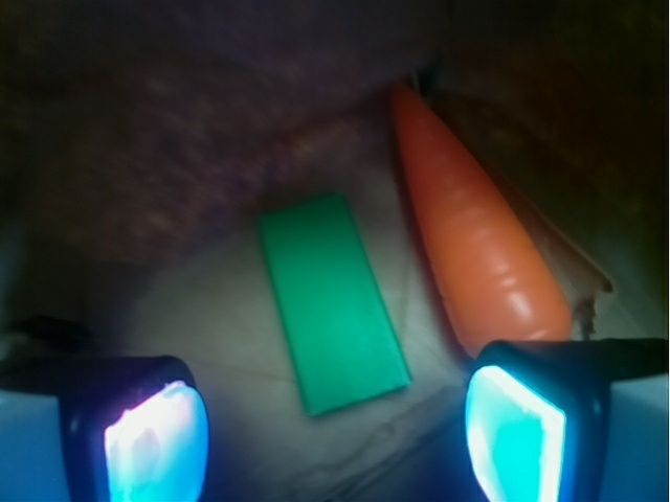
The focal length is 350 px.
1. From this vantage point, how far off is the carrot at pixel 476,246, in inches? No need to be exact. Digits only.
4
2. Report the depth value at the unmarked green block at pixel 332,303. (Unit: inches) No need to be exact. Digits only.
4
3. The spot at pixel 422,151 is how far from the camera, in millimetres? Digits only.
105
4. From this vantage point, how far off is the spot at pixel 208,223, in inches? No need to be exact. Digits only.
5
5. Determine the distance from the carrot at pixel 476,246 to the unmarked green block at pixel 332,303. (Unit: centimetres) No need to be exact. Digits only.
4
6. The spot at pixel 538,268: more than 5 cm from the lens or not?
Yes.
